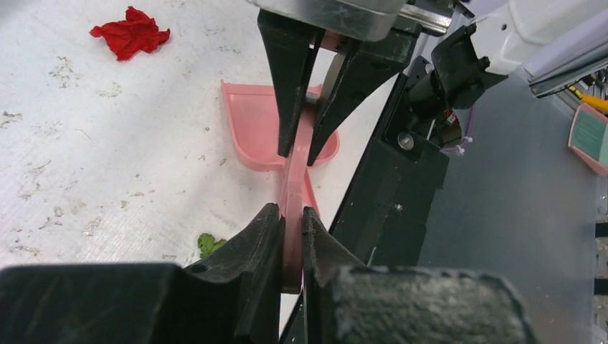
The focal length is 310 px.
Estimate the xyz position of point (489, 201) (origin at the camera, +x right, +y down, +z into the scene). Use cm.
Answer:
(31.8, 4.4, 52.2)

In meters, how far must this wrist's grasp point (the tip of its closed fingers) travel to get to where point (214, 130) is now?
0.259

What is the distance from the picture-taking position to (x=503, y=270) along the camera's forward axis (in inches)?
19.36

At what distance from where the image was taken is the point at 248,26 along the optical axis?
1.436 ft

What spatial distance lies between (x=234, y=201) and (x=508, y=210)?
473mm

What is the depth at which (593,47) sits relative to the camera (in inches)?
21.95

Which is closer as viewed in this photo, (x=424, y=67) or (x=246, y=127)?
(x=246, y=127)

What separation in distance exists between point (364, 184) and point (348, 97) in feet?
0.929

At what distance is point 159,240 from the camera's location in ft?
1.056

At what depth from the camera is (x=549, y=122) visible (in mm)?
664

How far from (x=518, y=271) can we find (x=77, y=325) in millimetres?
622

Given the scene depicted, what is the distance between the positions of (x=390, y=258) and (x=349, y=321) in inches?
16.39

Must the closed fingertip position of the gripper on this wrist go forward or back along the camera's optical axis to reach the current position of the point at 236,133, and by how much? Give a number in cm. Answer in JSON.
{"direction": "forward", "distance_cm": 23.7}

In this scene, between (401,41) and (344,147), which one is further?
(344,147)

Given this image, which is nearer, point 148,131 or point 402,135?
point 148,131

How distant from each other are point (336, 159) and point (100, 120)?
287 millimetres

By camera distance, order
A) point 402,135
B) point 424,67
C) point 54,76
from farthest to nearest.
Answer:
point 424,67 → point 402,135 → point 54,76

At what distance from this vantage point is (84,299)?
3.2 cm

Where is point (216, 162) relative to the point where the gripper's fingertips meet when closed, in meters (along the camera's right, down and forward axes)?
(-0.096, -0.033, 0.218)

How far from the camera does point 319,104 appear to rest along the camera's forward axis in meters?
0.196

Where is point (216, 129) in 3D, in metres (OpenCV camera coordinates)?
(-0.104, -0.057, 0.379)

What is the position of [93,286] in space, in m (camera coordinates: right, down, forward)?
(-0.022, 0.012, 0.033)

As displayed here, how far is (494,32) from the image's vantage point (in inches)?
13.79

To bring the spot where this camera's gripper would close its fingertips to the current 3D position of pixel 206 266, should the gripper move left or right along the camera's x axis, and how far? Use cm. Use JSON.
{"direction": "left", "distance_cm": 1.9}

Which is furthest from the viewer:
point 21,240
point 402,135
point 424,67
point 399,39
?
point 424,67

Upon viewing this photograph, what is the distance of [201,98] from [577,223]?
72.4cm

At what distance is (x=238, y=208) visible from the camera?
1.189 feet
